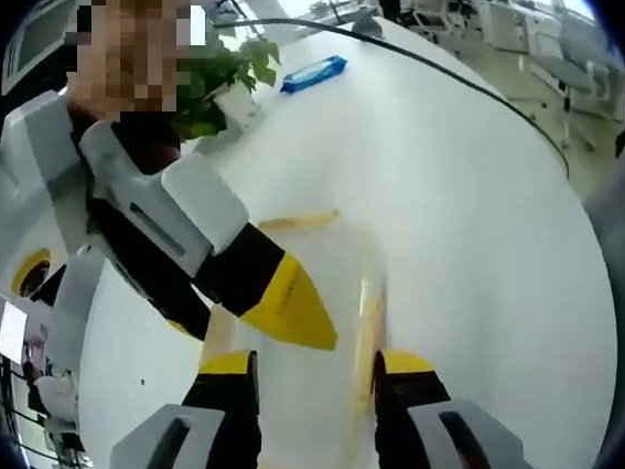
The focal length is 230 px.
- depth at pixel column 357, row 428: 13 cm.
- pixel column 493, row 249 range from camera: 15 cm.
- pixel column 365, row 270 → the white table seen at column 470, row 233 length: 10 cm.
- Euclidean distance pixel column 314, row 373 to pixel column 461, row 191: 22 cm.
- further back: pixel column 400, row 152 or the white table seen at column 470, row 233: Pixel column 400, row 152.
